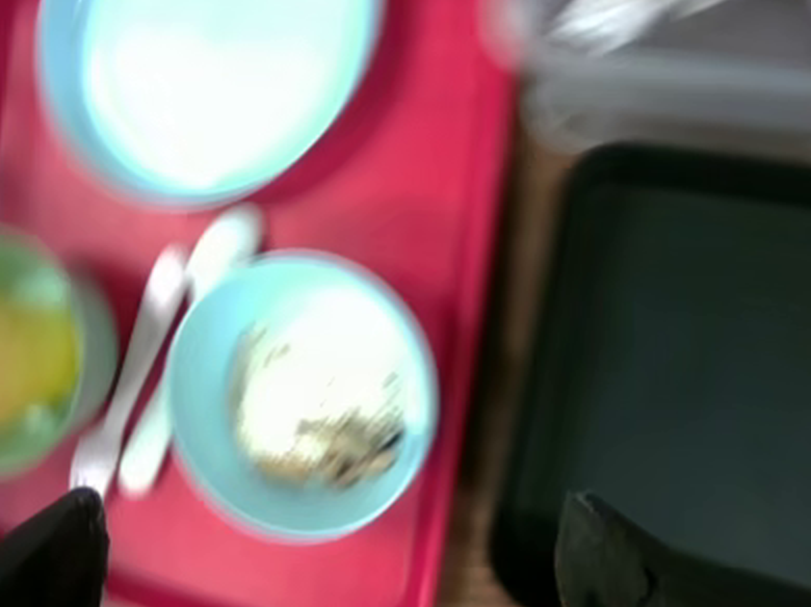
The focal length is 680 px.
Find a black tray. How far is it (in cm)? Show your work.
Position in the image: (764, 391)
Endpoints: (747, 573), (771, 162)
Apparent size = sqrt((771 - 747)**2 + (573 - 162)**2) = 412 px
Actual size ~ 16.3 cm
Distance from the camera = focal length * actual size / apparent size = 680 * 16.3 / 412 = 26.9 cm
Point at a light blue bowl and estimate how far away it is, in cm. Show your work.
Position in the image: (292, 279)
Endpoints: (213, 291), (390, 504)
Apparent size = sqrt((390 - 213)**2 + (504 - 291)**2) = 277 px
Actual size ~ 11.8 cm
Distance from the camera = focal length * actual size / apparent size = 680 * 11.8 / 277 = 29.0 cm
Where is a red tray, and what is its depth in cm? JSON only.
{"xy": [385, 200], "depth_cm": 31.8}
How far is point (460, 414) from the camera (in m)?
0.30
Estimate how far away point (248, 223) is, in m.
0.34
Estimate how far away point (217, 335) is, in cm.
30.6
